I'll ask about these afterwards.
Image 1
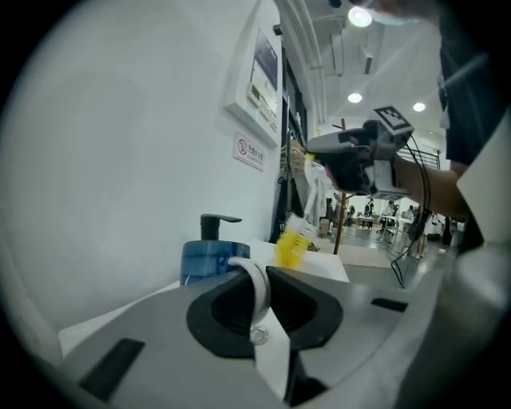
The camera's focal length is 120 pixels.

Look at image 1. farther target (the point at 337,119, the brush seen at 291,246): the point at 337,119
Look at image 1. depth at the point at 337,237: 0.884 m
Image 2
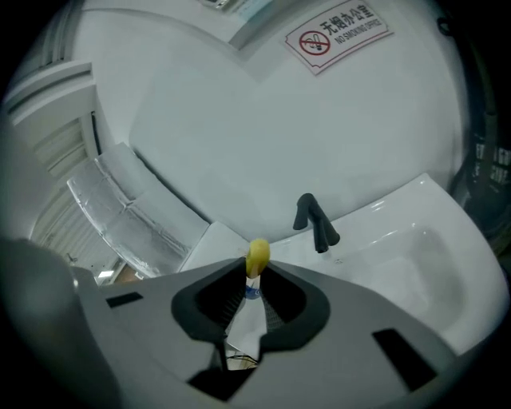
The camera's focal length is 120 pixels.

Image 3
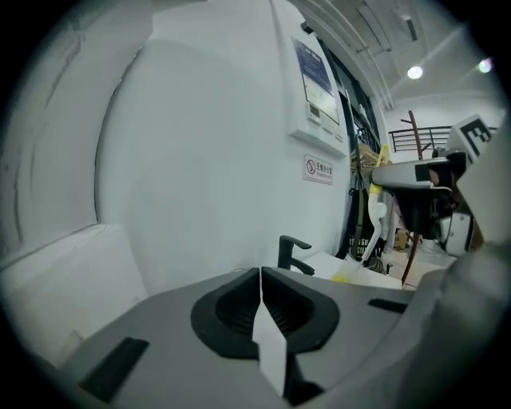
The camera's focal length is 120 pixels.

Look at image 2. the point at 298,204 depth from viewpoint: 0.261 m
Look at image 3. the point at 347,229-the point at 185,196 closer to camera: the point at 185,196
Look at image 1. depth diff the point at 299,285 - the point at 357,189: -0.112 m
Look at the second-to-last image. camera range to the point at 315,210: 0.254 m
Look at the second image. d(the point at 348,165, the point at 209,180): 0.456 m
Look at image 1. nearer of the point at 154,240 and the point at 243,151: the point at 154,240
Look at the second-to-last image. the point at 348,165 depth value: 0.263 m
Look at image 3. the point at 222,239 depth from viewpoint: 0.334 m
